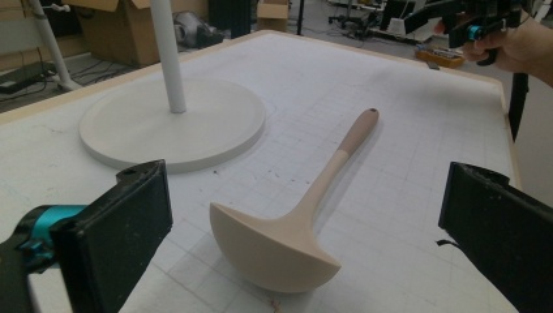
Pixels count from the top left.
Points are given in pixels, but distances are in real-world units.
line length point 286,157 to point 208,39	240.8cm.
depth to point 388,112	39.8cm.
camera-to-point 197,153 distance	27.5cm.
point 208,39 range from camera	240.6cm.
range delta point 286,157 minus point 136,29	-169.4cm.
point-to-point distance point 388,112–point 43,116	43.6cm.
